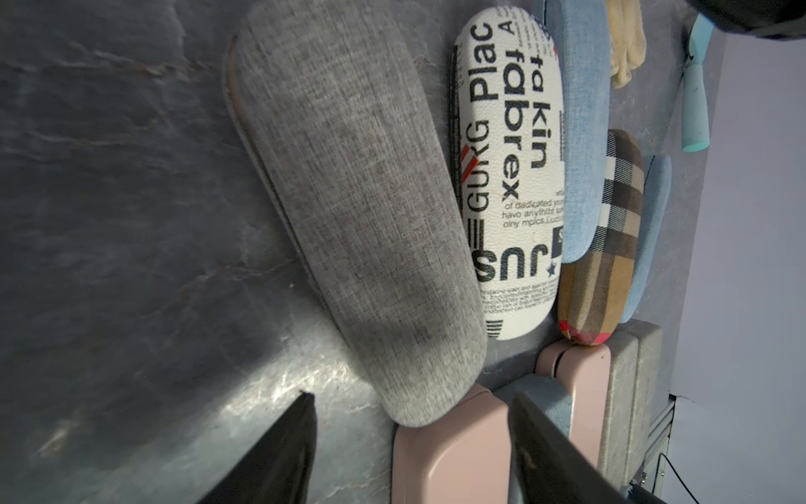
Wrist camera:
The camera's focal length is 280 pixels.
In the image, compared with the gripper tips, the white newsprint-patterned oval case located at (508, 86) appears higher.
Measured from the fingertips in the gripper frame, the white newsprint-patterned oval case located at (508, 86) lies 4.6 cm to the right, 9.1 cm up and 8.1 cm forward.
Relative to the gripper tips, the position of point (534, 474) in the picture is lower.
